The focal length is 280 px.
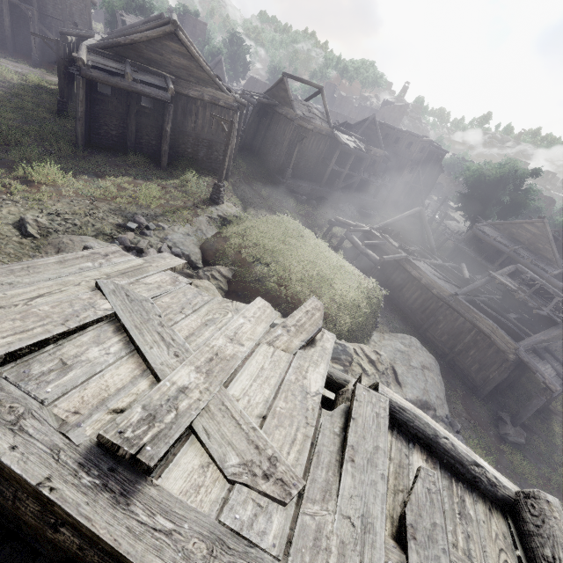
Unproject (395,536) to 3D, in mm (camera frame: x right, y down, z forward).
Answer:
(941, 2103, 2324)

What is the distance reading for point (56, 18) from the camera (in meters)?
32.7

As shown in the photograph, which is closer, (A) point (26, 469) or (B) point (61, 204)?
(A) point (26, 469)

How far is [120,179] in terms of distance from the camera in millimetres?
15773

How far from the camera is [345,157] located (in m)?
34.2

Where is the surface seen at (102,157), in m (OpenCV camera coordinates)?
(-11.20, -7.79, 17.61)

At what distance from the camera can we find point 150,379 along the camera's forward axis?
2.66 m

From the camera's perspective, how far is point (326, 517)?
2102 mm

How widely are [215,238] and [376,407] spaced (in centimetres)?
1270

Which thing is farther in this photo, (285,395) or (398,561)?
(285,395)

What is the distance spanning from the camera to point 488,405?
16.6 meters

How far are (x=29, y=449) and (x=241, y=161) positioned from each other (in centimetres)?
3002

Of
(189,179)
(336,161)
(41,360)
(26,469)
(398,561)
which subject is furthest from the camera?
(336,161)

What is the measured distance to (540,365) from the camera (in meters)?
15.8

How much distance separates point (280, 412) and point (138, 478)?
1.34 meters

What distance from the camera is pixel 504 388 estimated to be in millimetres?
18312

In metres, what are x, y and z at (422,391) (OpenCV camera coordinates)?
(6.94, 5.39, 13.84)

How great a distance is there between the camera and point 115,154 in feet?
61.3

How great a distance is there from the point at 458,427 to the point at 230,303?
50.5 feet

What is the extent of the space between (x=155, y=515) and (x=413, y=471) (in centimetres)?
245

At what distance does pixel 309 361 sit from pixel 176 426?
197 cm

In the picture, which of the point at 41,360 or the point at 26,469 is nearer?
the point at 26,469

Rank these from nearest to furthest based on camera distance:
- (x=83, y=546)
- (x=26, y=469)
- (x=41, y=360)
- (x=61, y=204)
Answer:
1. (x=26, y=469)
2. (x=83, y=546)
3. (x=41, y=360)
4. (x=61, y=204)
